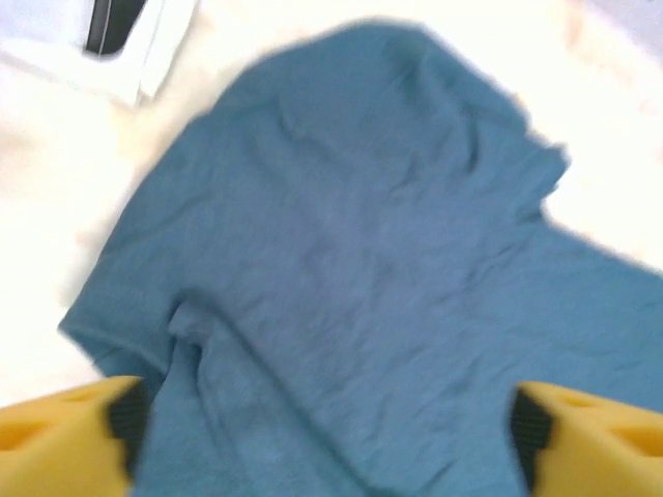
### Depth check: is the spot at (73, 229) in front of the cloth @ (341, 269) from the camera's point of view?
Yes.

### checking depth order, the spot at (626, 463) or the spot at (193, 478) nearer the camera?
spot at (626, 463)

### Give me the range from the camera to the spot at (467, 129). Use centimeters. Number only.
27.5

